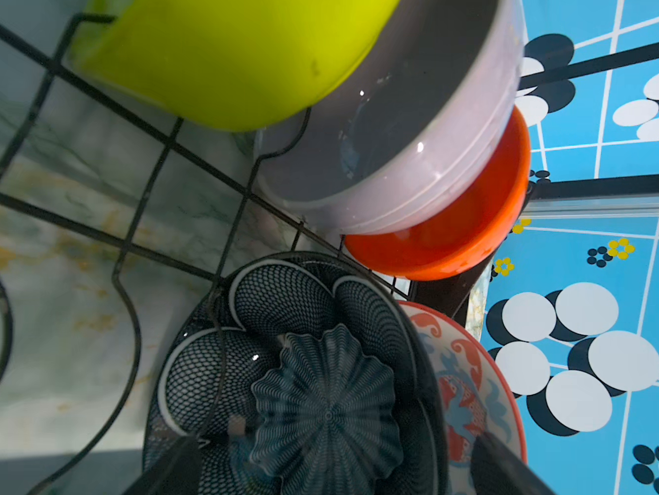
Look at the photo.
The red-blue floral bowl at x=471, y=401 lies to the gripper's right.
The lime-green bowl at x=245, y=51 lies to the gripper's left.
The lilac bowl at x=424, y=143 lies to the gripper's right.
The black bowl at x=296, y=410 lies to the gripper's left.
The orange bowl at x=466, y=231 lies to the gripper's right.
Along the tool axis, the red-blue floral bowl at x=471, y=401 sits beyond the tool tip by 6.1 centimetres.
In the end effector's frame, the lime-green bowl at x=245, y=51's up/down displacement from the approach line is 9.4 centimetres up.
